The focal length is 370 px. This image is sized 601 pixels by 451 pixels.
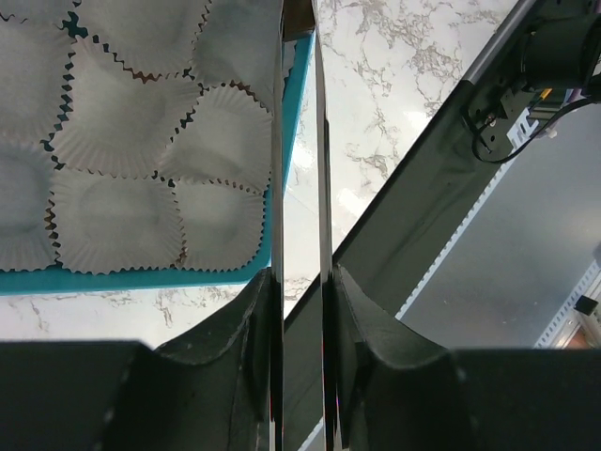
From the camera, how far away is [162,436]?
41 mm

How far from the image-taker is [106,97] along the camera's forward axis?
193 millimetres

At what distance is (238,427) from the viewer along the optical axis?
0.069 m

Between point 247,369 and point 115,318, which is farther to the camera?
point 115,318

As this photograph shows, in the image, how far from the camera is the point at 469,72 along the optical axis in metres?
0.350

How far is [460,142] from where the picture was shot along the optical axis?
0.370 meters

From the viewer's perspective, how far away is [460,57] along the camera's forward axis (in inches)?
13.36

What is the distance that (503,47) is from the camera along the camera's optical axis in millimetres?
350

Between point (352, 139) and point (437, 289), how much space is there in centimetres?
22.2

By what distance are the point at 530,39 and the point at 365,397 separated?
40.9 centimetres

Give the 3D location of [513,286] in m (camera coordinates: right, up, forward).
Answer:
(0.291, -0.083, 0.514)

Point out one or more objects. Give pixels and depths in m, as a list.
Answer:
- black rail (451, 178): 0.380 m

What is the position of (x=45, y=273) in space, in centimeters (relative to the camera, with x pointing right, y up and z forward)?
(-14.1, -2.5, 19.7)

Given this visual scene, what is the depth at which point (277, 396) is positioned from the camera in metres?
0.120

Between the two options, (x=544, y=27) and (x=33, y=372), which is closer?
(x=33, y=372)

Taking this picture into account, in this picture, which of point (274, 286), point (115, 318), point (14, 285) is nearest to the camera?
point (274, 286)

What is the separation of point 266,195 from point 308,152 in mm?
63

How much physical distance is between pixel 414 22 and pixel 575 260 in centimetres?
49.6
